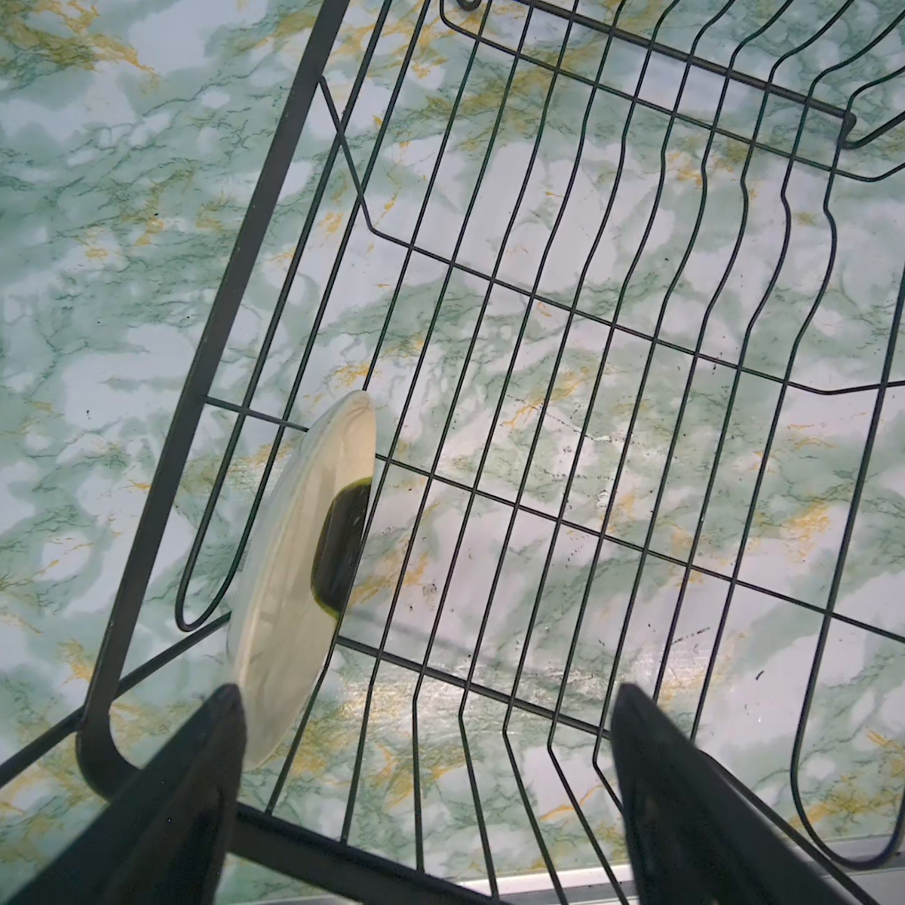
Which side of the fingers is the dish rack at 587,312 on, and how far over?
It comes to 10.6cm right.
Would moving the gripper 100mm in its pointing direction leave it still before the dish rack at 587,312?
yes
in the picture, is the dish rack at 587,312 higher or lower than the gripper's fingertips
In the picture, the dish rack at 587,312 appears higher than the gripper's fingertips.
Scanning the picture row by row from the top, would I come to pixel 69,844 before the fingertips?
No.
